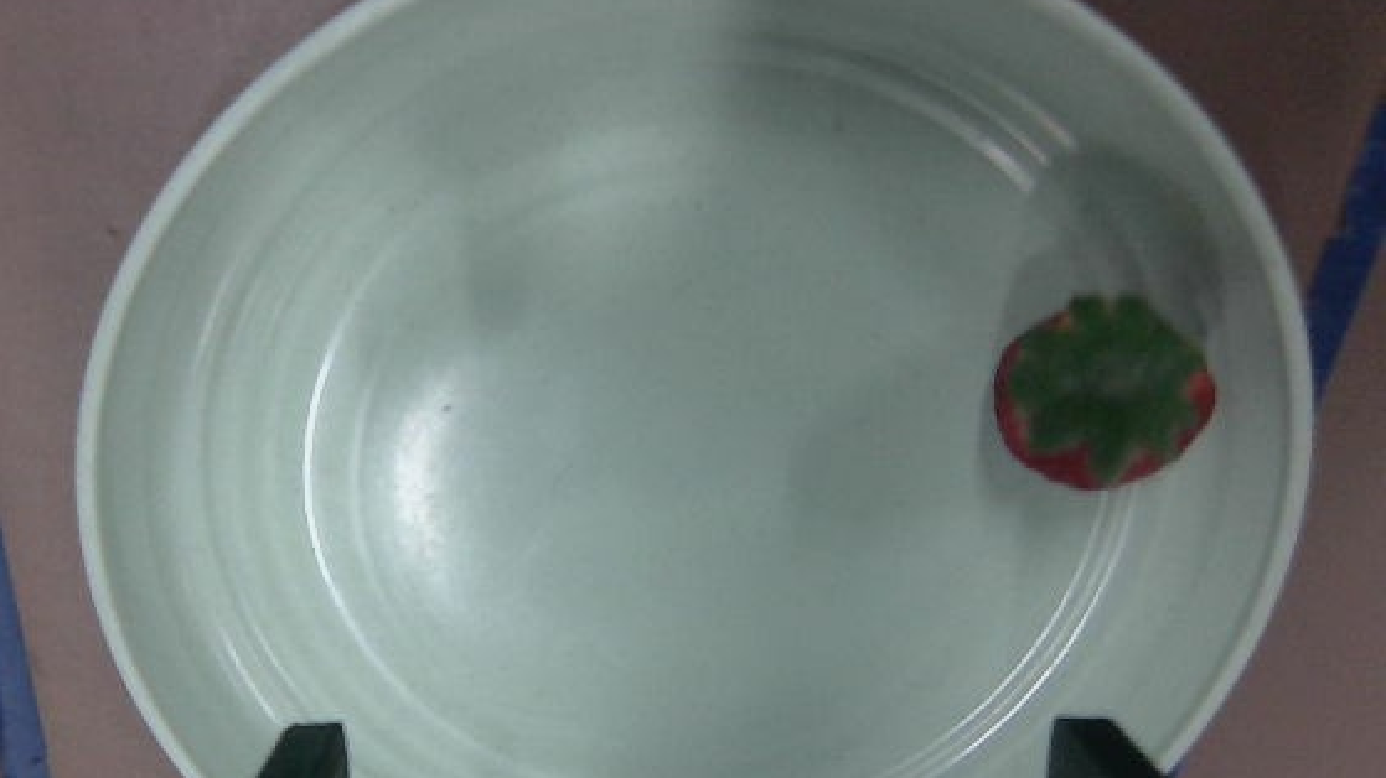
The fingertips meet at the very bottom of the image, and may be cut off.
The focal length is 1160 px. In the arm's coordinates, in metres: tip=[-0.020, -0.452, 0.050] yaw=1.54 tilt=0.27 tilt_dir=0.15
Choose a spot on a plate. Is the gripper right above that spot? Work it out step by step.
Plate: pixel (539, 442)
Where the gripper would land: (666, 535)
Error right in the picture ≈ -0.023 m
Error up in the picture ≈ 0.019 m
Picture right, in the arm's axes = (cos(yaw), sin(yaw)) = (cos(1.54), sin(1.54)) = (0.031, 1.000)
Picture up, in the arm's axes = (-sin(yaw), cos(yaw)) = (-1.000, 0.031)
Move = error right · picture right + error up · picture up = -0.023 · (0.031, 1.000) + 0.019 · (-1.000, 0.031) = (-0.020, -0.022) m
Goal = tip + move = (-0.020, -0.452) + (-0.020, -0.022) = (-0.040, -0.474) m
Distance to move = √((-0.020)² + (-0.022)²) = 0.030 m
Lined up (within 0.02 m)? 0.030 ≥ 0.02, so no
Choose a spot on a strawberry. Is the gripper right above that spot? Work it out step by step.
Strawberry: pixel (1102, 387)
Where the gripper would land: (666, 535)
Error right in the picture ≈ 0.066 m
Error up in the picture ≈ 0.035 m
Picture right, in the arm's axes = (cos(yaw), sin(yaw)) = (cos(1.54), sin(1.54)) = (0.031, 1.000)
Picture up, in the arm's axes = (-sin(yaw), cos(yaw)) = (-1.000, 0.031)
Move = error right · picture right + error up · picture up = 0.066 · (0.031, 1.000) + 0.035 · (-1.000, 0.031) = (-0.033, 0.067) m
Goal = tip + move = (-0.020, -0.452) + (-0.033, 0.067) = (-0.053, -0.385) m
Distance to move = √((-0.033)² + 0.067²) = 0.075 m
Lined up (within 0.02 m)? 0.075 ≥ 0.02, so no
